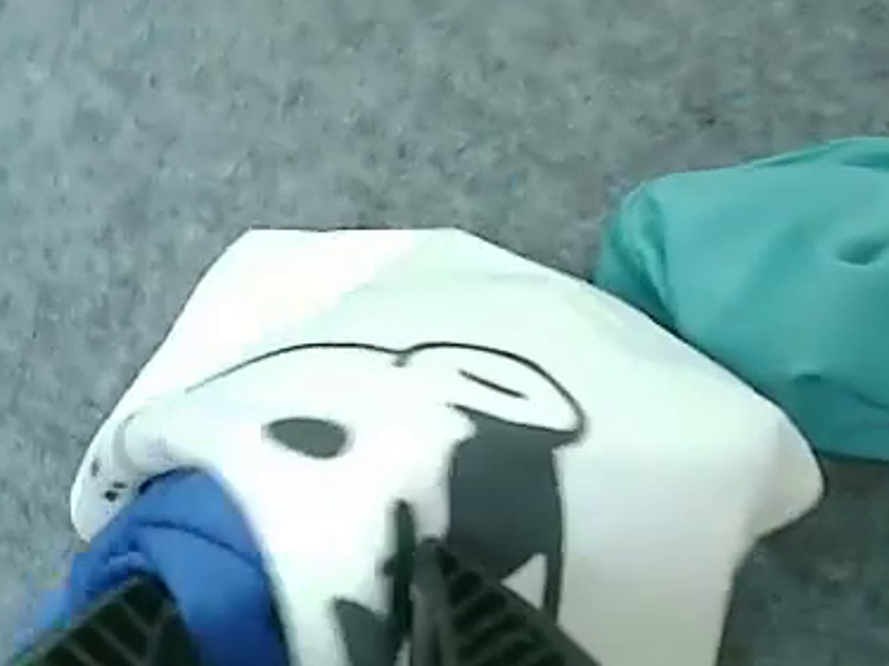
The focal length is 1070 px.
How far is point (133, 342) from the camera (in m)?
0.27
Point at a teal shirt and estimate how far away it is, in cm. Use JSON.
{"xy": [868, 306], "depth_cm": 21.6}
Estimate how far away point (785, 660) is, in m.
0.25
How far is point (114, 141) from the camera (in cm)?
28.4
